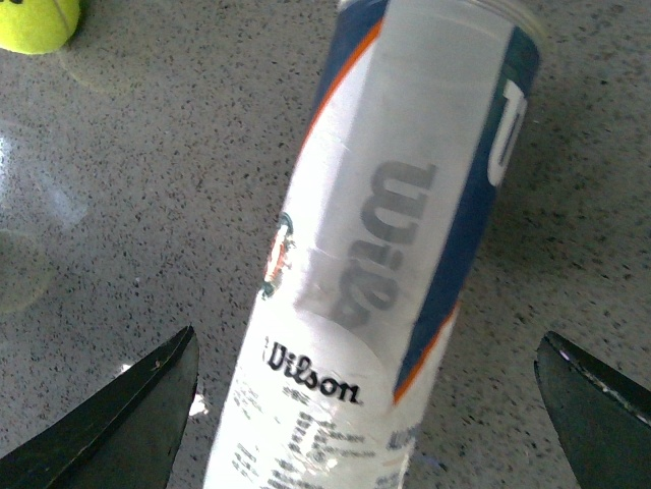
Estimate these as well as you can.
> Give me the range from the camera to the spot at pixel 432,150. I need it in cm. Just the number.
10.8
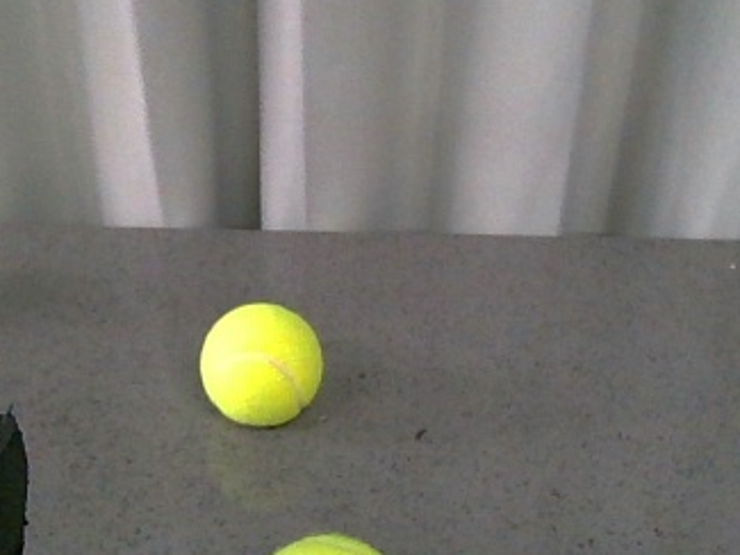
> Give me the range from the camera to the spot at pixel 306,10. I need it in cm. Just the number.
60.0
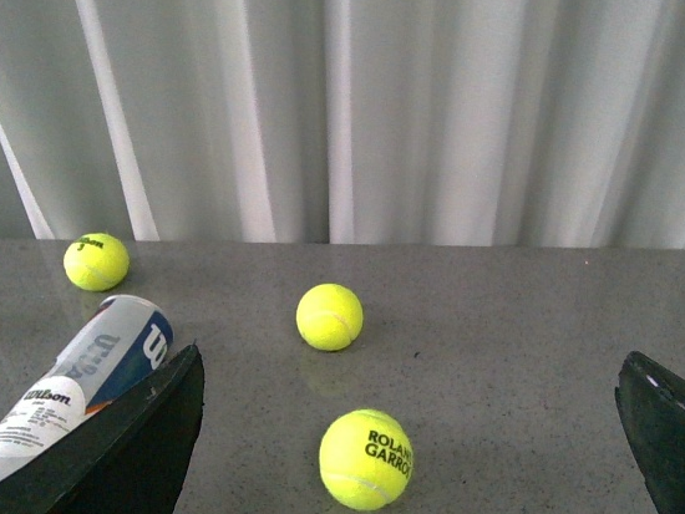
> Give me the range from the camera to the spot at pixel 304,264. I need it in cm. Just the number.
66.2
